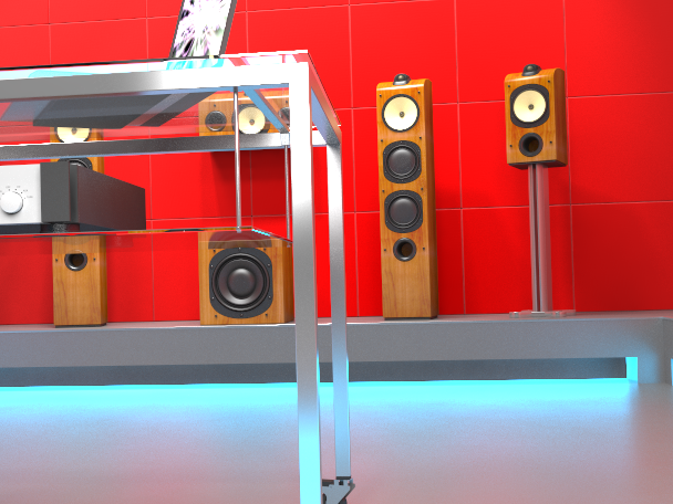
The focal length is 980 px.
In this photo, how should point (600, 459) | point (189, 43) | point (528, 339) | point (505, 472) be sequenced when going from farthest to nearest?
point (528, 339) → point (600, 459) → point (505, 472) → point (189, 43)

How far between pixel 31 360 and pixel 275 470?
2.15 metres

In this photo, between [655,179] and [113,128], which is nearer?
[113,128]

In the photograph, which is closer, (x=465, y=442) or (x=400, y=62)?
(x=465, y=442)

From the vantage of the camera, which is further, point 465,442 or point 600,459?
point 465,442

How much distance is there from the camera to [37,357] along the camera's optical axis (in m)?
3.99

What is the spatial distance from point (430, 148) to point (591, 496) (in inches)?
101

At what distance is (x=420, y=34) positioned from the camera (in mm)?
4704

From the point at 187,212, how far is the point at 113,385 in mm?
998

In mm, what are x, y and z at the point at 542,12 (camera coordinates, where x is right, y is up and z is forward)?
(962, 1120, 4663)

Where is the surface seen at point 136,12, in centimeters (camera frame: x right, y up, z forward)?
(-99, 118, 481)

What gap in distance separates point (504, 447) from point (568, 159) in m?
2.49

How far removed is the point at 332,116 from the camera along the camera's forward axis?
1.54 meters

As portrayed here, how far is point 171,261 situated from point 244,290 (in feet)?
2.57

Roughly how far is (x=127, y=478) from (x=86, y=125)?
0.84m

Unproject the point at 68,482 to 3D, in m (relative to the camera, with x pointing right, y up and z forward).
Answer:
(-0.57, -0.49, 2.06)

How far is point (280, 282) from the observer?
161 inches

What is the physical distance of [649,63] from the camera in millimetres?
4618

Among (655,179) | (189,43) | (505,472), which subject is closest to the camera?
(189,43)

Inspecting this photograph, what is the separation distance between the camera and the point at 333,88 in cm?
472

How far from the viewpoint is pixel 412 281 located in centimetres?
414

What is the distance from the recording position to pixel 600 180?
15.1 ft

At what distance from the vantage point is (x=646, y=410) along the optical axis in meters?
3.02
